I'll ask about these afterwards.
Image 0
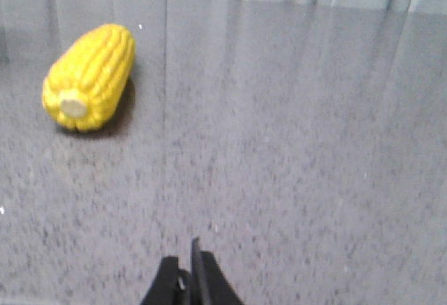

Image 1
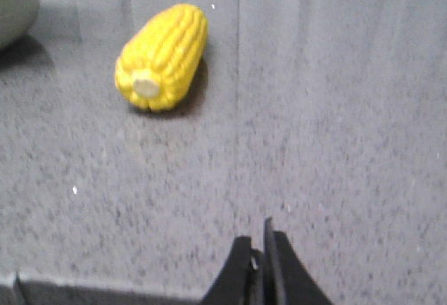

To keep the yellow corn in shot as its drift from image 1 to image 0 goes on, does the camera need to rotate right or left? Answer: left
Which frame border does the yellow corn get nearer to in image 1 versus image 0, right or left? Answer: right
